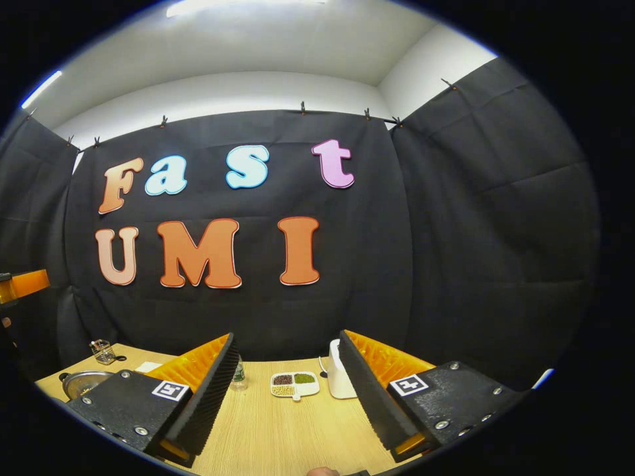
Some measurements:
> Estimate the distance between the camera and the point at [303, 352]. Measure in mm.
783
> Which is the more distant of the divided dish at [294, 383] and the white appliance at [340, 380]?
divided dish
> Give me the range from the camera to the point at [358, 196]. Measure in mm.
965
> how far away is the point at [153, 363] from the camera in this shot
Measure in mm.
490
> How far away from the viewer does the point at [292, 195] sit? Measure in mm.
883
